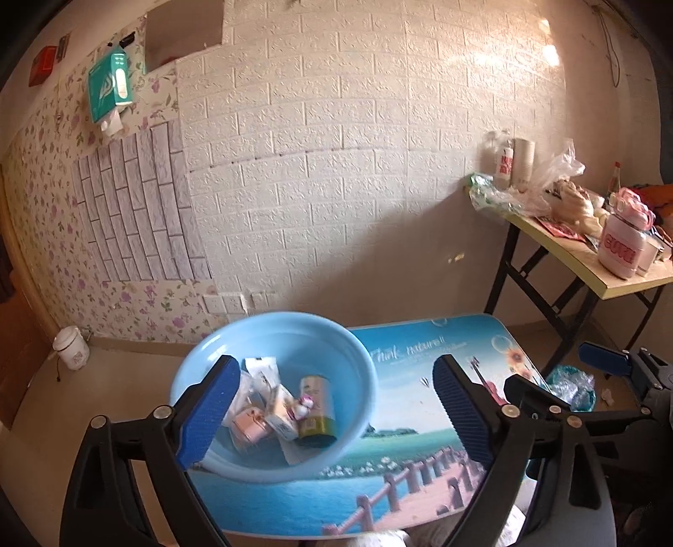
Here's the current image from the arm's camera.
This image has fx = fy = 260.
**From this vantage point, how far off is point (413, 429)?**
In this image, the depth of point (413, 429) is roughly 30.7cm.

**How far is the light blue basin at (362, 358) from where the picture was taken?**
The camera sees the light blue basin at (362, 358) at a depth of 30.9cm.

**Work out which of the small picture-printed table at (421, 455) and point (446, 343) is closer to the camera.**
Comparing the small picture-printed table at (421, 455) and point (446, 343), the smaller distance from the camera belongs to the small picture-printed table at (421, 455).

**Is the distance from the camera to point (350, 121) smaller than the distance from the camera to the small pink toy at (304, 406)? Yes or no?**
no

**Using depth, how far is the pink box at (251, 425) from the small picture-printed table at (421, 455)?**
Measured point to point, the pink box at (251, 425) and the small picture-printed table at (421, 455) are 21.8cm apart.

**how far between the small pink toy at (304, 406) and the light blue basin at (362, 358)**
distance from the small pink toy at (304, 406) to the light blue basin at (362, 358) is roughly 9.3cm

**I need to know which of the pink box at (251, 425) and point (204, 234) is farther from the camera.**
Of the pink box at (251, 425) and point (204, 234), the one sitting further away is point (204, 234).

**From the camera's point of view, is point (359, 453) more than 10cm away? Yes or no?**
yes

